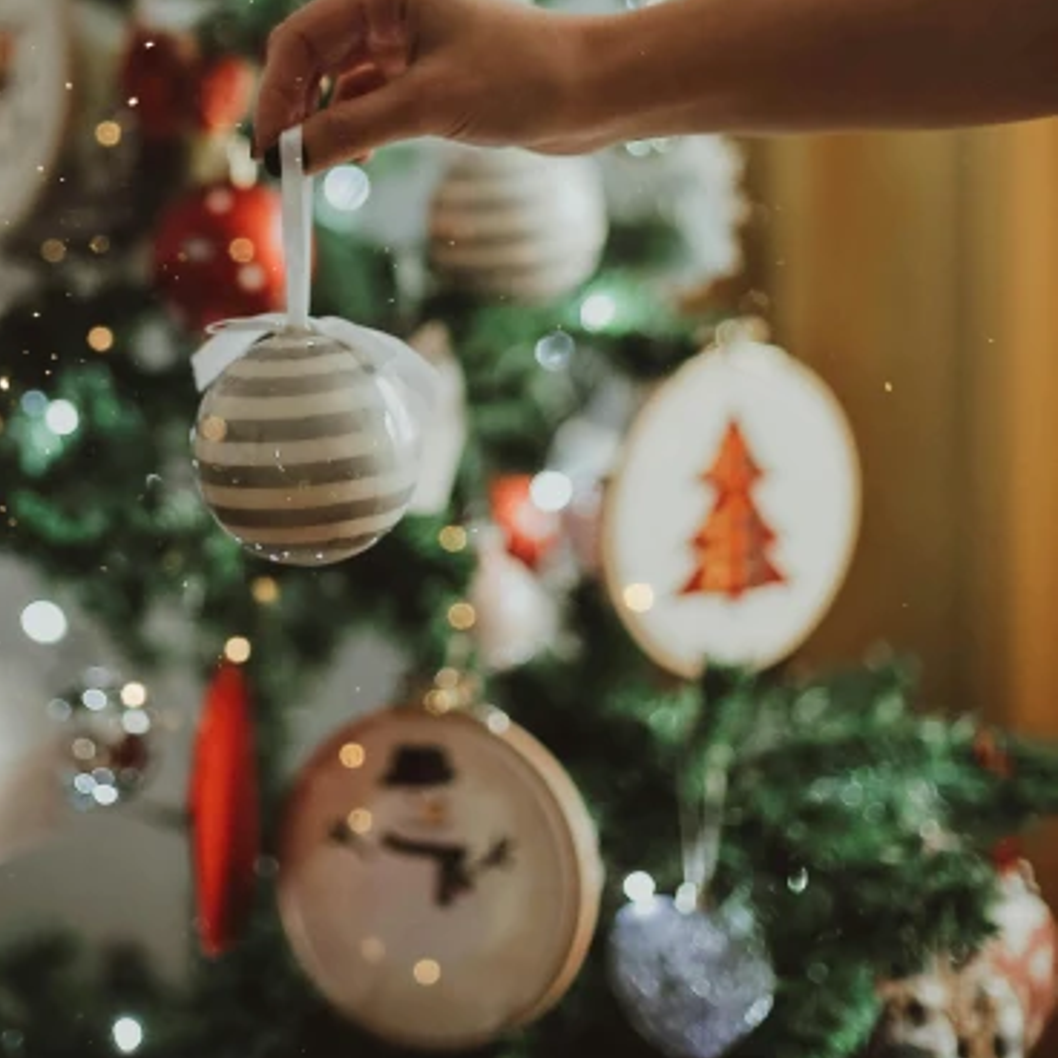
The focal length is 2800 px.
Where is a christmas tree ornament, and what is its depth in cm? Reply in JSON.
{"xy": [309, 418], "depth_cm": 93.2}
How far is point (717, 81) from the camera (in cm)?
93.6
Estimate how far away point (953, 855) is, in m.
1.277
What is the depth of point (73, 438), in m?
1.273
